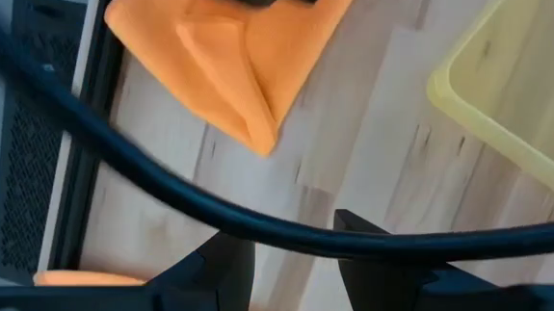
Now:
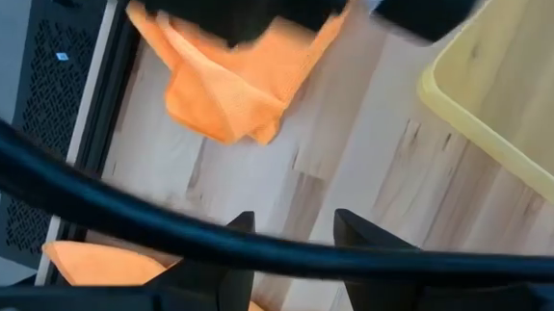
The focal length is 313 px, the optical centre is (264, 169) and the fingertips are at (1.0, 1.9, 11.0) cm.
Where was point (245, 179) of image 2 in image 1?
[245, 196]
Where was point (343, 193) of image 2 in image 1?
[351, 204]
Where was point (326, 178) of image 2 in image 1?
[331, 191]
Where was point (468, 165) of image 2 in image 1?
[485, 170]
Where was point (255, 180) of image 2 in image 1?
[256, 197]
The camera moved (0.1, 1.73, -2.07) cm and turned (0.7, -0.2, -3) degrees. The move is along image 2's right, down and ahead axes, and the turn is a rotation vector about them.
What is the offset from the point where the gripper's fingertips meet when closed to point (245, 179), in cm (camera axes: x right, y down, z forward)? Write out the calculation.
In image 1: (245, 196)
Lens distortion: small
With the camera's turn undone = (245, 196) rotated by (-0.7, 0.2, 3) degrees = (245, 199)
Parallax in y = 199 - 179 = 20 px
Pixels from centre = 199 - 169 = 30 px
Depth = (focal length * move down - pixels from centre * move ahead) / parallax = (313 * 1.73 - 30 * (-2.07)) / 20 = (541.49 - (-62.1)) / 20 = 603.59 / 20 = 30.2 cm
Right of the camera = (x - centre x) * depth / focal length = (245 - 264) * 30.2 / 313 = -1.8 cm
Down from the camera = (y - centre y) * depth / focal length = (179 - 169) * 30.2 / 313 = 1.0 cm
Offset = (right, down, depth) - fingertips = (-1.8, 1.0, 30.2) - (1.0, 1.9, 11.0) = (-2.8, -0.9, 19.2) cm
Would the fingertips close on that exact spot? no
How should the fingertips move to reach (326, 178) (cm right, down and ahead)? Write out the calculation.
In image 1: (331, 191)
Lens distortion: small
With the camera's turn undone = (331, 191) rotated by (-0.7, 0.2, 3) degrees = (331, 198)
Parallax in y = 198 - 178 = 20 px
Pixels from centre = 198 - 169 = 29 px
Depth = (focal length * move down - pixels from centre * move ahead) / parallax = (313 * 1.73 - 29 * (-2.07)) / 20 = (541.49 - (-60.03)) / 20 = 601.52 / 20 = 30.1 cm
Right of the camera = (x - centre x) * depth / focal length = (326 - 264) * 30.1 / 313 = 6.0 cm
Down from the camera = (y - centre y) * depth / focal length = (178 - 169) * 30.1 / 313 = 0.9 cm
Offset = (right, down, depth) - fingertips = (6.0, 0.9, 30.1) - (1.0, 1.9, 11.0) = (5.0, -1.0, 19.1) cm
Would the fingertips close on that exact spot? no
